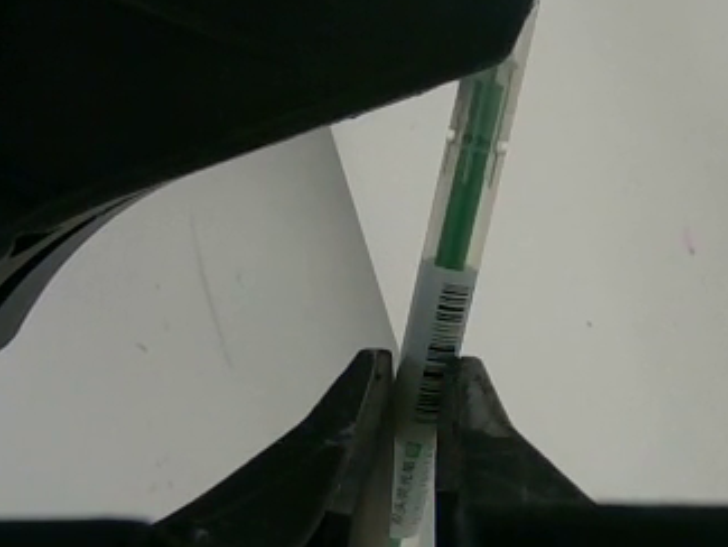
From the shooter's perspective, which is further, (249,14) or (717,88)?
(717,88)

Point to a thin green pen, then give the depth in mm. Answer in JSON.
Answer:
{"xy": [469, 180], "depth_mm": 138}

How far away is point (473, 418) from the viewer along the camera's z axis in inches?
4.34

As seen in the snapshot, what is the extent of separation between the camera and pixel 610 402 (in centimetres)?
37.0

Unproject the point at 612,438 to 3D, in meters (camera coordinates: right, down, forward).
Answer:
(0.109, 0.072, 0.373)

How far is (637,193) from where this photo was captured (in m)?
0.32

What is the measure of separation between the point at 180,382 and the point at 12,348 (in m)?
0.15

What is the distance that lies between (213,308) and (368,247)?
154 mm

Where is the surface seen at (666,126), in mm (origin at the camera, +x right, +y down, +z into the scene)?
(103, -50, 291)

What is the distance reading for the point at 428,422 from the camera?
5.76 inches

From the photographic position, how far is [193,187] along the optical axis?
2.902ft

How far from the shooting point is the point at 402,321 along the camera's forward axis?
72.8 cm

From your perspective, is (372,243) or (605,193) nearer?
(605,193)

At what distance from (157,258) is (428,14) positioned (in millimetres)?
742

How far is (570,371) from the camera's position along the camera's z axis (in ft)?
1.33

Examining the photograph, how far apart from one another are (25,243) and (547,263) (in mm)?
308

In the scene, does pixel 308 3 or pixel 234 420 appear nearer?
pixel 308 3

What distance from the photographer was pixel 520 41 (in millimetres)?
133
